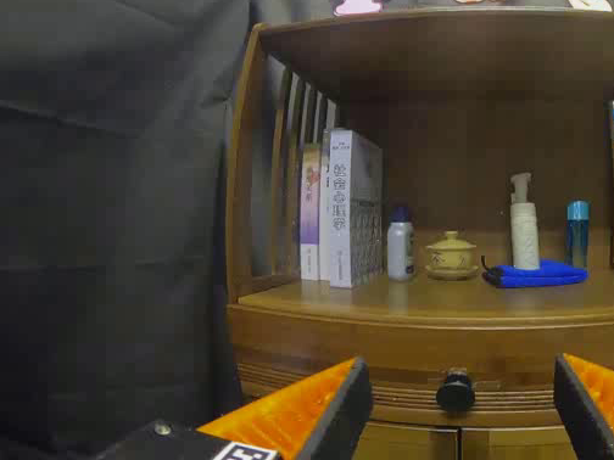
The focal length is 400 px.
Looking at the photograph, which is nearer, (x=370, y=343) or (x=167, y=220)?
(x=370, y=343)

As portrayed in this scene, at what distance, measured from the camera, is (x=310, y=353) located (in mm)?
427

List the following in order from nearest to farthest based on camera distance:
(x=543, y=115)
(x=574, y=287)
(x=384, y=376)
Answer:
(x=384, y=376) → (x=574, y=287) → (x=543, y=115)

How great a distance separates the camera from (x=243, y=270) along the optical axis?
0.486m

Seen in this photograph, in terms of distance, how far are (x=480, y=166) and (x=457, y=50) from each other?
0.944 feet

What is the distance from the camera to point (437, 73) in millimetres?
557

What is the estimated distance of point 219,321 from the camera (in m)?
1.107

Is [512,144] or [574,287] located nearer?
[574,287]

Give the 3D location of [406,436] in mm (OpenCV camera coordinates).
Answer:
(85, 267, 384)

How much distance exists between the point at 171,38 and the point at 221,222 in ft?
2.144

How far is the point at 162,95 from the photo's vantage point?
3.416ft

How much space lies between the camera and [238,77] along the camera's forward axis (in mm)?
1272

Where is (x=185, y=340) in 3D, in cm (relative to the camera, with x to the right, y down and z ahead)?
(-35.3, 33.5, 102.0)

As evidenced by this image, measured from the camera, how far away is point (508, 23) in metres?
0.361

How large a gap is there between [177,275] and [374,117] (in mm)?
685

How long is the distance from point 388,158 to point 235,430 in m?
0.705

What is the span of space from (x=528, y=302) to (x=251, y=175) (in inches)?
14.69

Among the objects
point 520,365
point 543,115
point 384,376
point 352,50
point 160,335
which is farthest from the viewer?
point 160,335

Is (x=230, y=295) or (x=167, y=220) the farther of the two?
(x=167, y=220)

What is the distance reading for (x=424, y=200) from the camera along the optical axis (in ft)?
2.355

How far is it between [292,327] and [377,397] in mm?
125

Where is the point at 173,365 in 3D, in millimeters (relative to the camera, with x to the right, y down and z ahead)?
(-392, 409, 981)

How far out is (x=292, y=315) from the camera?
0.437 metres
